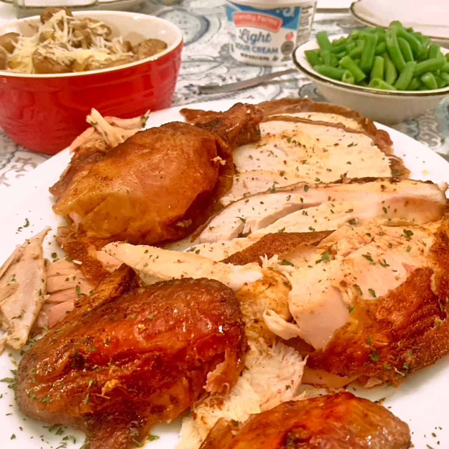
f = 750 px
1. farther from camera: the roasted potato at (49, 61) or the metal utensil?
metal utensil
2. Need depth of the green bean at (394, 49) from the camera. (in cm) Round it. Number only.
65
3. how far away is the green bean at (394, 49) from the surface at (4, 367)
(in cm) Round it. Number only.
42
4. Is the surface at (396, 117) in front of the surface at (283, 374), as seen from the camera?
No.
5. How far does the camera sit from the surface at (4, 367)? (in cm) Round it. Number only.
43
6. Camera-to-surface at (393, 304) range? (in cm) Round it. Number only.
43
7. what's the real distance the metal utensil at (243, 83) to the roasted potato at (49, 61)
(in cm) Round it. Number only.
20
